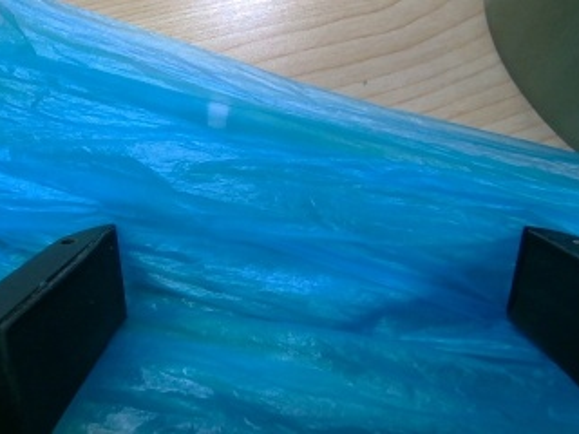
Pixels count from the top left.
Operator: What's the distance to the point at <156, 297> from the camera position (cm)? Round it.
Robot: 10 cm
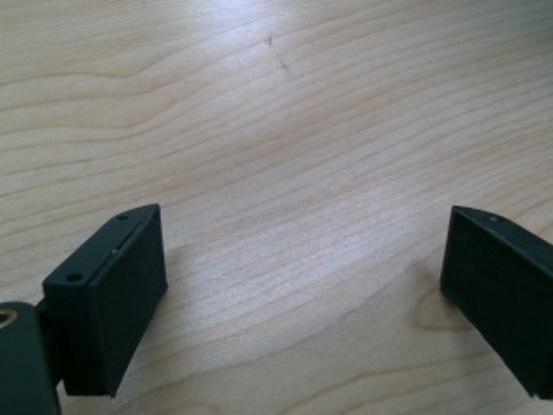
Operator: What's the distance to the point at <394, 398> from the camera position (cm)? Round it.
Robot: 9 cm
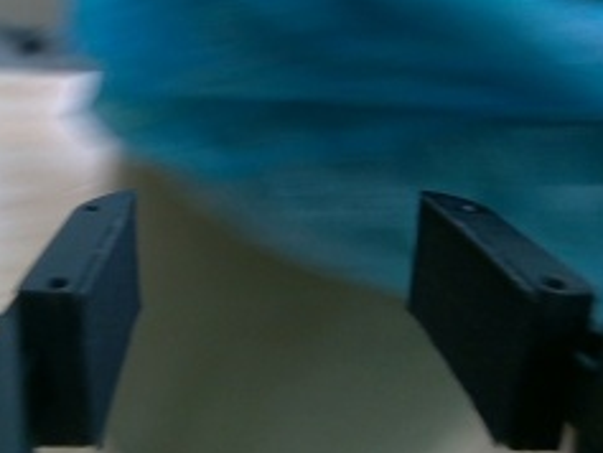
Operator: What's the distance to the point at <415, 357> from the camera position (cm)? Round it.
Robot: 15 cm
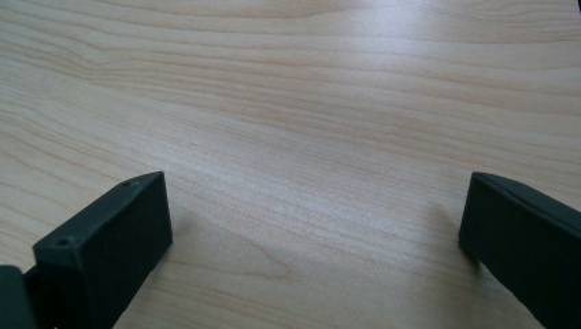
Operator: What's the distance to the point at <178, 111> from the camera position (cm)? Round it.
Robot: 12 cm
